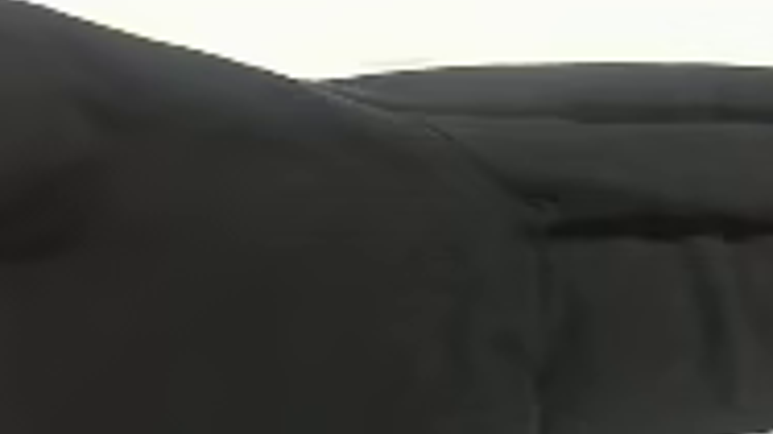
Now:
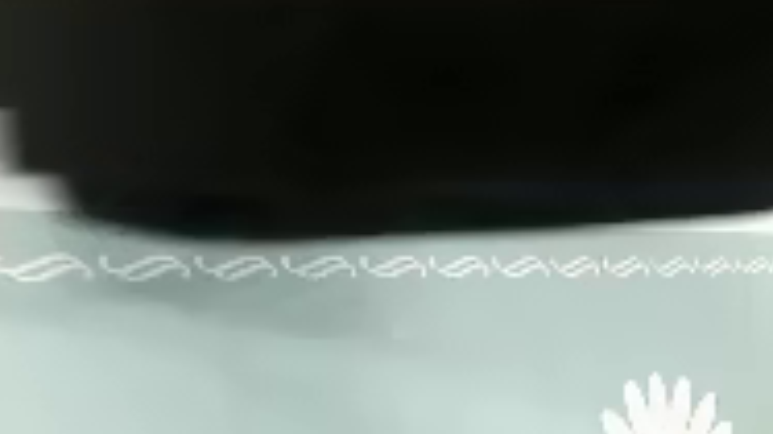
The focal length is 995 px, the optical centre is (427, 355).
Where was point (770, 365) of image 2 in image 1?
out of view
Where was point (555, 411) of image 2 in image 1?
out of view
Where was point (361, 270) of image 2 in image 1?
out of view
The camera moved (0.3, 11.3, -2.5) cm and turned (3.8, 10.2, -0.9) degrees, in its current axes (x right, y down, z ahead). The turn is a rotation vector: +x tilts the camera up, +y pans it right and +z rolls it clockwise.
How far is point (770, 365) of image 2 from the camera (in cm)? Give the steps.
In image 1: out of view, so can't triangulate
Depth by eye: about 54.8 cm
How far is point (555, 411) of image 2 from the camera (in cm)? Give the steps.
In image 1: out of view, so can't triangulate
Depth by eye: about 44.9 cm
